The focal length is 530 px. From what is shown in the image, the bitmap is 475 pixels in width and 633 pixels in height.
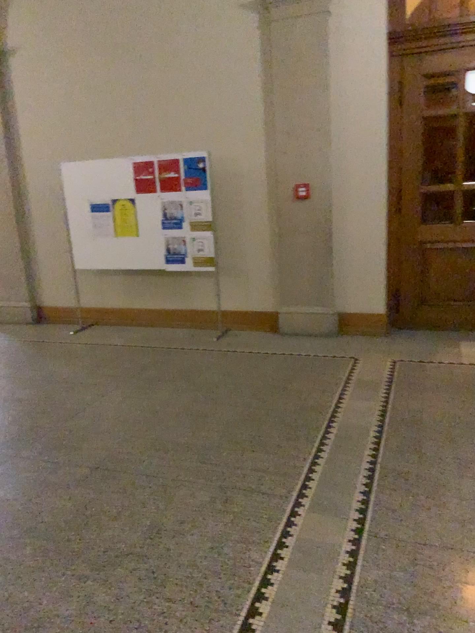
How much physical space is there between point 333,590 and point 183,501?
36.4 inches

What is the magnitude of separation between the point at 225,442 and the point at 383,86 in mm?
3632

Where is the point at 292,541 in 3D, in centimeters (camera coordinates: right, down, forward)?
(25, 103, 234)

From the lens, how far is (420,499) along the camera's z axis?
2.60 m

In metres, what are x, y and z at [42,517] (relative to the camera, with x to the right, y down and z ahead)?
(-0.97, 1.04, 2.64)

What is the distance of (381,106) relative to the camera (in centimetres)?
492

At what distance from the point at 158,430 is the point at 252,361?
1.49m

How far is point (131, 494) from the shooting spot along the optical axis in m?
2.79

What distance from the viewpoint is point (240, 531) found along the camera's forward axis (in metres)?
2.43

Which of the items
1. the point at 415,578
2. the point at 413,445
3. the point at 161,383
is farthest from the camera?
the point at 161,383

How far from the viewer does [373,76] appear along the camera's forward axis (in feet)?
16.2

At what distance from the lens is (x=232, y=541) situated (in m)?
2.37

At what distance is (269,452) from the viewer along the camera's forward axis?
315 centimetres

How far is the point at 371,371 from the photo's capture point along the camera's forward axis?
173 inches

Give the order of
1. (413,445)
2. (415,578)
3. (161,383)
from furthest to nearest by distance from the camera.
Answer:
(161,383) → (413,445) → (415,578)

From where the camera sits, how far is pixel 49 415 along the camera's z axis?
3873mm

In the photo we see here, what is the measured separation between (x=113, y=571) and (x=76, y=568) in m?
0.17

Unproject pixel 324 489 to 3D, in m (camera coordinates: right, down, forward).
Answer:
(0.46, 0.94, 2.74)

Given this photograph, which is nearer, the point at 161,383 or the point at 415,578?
the point at 415,578

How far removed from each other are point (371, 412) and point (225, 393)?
44.2 inches

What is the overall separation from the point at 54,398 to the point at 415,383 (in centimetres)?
283

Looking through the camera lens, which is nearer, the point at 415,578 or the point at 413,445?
the point at 415,578
